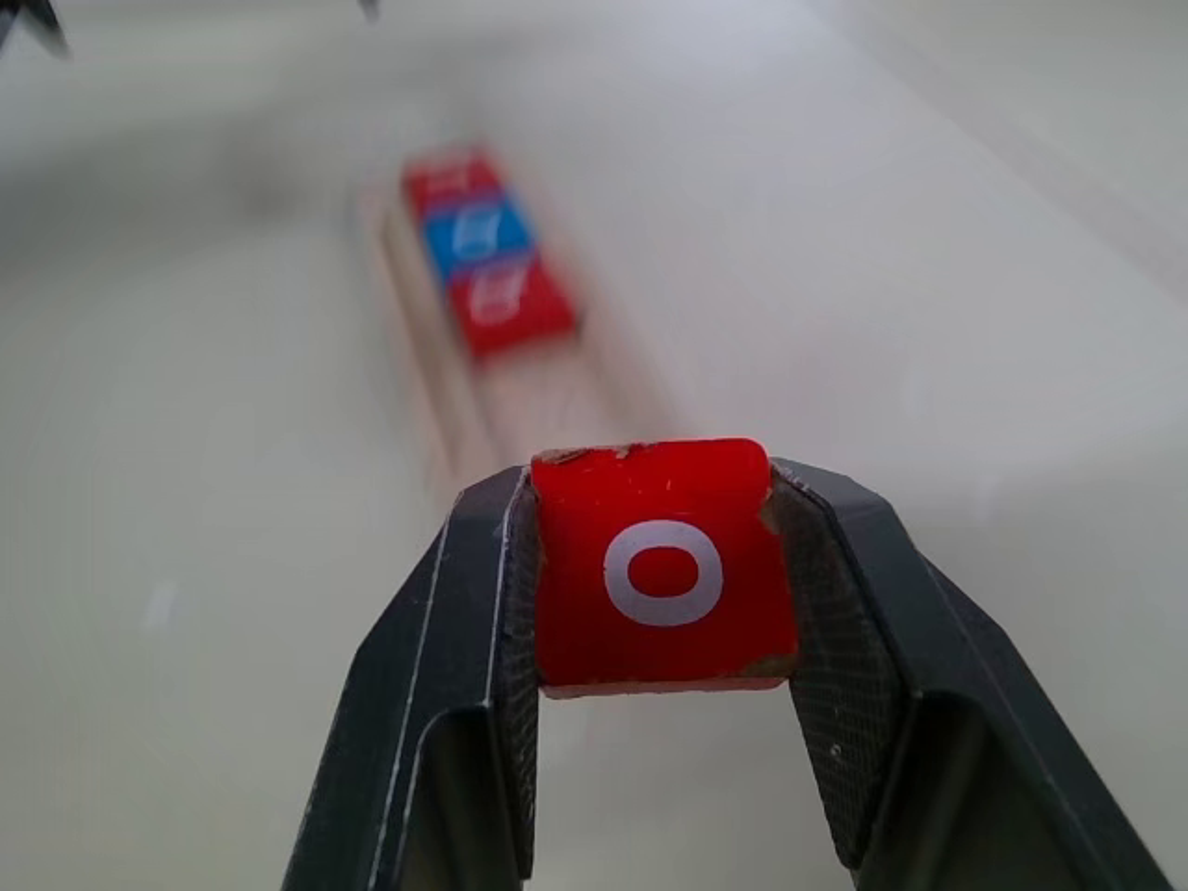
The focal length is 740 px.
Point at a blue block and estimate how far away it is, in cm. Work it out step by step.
Location: (476, 232)
Opposite edges: (428, 253), (521, 215)
Size in the image = sqrt((521 - 428)^2 + (253 - 215)^2) = 100 px
Real size: about 3.1 cm
Depth = focal length * real size / size in the image = 740 * 3.1 / 100 = 22.9 cm
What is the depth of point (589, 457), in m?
0.100
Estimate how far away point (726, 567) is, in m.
0.091
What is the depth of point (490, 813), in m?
0.063
